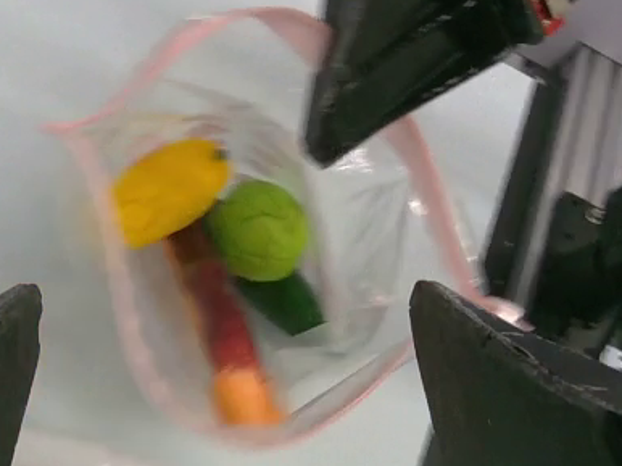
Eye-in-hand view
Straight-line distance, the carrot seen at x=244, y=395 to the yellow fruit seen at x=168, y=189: 0.137 metres.
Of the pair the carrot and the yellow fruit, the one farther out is the yellow fruit.
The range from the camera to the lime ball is 0.427 metres.
